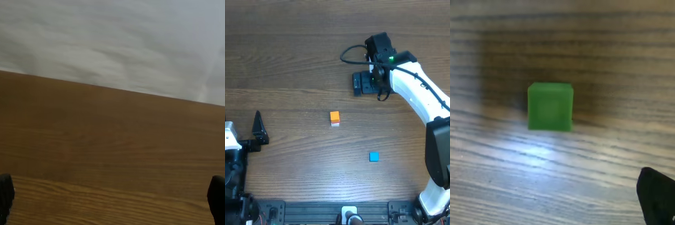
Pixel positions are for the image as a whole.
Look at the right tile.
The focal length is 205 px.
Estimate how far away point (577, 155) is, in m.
0.153
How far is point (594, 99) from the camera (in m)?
0.141
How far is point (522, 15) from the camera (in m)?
0.133
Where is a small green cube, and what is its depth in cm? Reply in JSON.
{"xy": [550, 107], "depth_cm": 11.9}
